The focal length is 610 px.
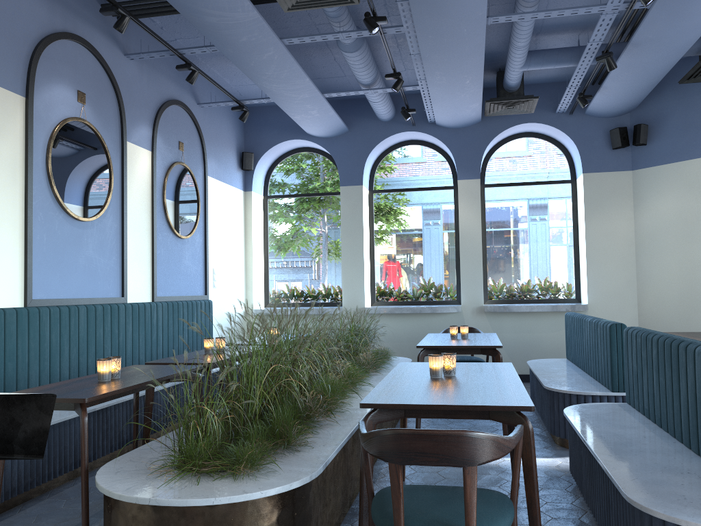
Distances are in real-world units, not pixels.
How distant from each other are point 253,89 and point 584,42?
4.08 meters

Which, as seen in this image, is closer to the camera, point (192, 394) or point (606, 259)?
point (192, 394)

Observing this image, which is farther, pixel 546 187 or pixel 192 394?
pixel 546 187

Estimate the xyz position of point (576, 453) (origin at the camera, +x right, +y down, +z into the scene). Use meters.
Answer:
(1.29, 1.09, 3.46)

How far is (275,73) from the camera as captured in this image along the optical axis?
236 inches

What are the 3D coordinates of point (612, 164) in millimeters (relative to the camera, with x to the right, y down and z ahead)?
(3348, -1265, 7762)

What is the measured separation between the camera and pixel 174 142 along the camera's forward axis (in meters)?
6.68

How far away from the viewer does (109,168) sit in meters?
5.45

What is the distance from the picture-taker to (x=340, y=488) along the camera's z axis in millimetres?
3104

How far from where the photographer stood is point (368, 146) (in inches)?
331

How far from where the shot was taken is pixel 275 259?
29.9ft

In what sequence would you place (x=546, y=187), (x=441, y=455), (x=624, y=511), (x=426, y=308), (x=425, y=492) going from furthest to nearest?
(x=546, y=187)
(x=426, y=308)
(x=624, y=511)
(x=425, y=492)
(x=441, y=455)

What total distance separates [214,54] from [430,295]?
14.0 feet

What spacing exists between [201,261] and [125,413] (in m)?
2.91

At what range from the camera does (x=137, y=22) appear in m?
5.01

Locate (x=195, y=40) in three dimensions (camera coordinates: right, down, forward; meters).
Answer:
(-1.64, -2.35, 6.43)

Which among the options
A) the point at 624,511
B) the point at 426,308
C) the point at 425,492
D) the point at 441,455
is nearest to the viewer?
the point at 441,455

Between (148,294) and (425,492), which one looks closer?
(425,492)

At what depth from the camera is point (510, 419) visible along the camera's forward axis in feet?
8.06

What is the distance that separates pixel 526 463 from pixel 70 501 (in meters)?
2.73

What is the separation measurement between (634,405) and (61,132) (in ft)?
15.1

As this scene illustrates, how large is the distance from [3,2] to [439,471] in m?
4.43

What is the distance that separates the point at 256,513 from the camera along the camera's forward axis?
2.30 metres
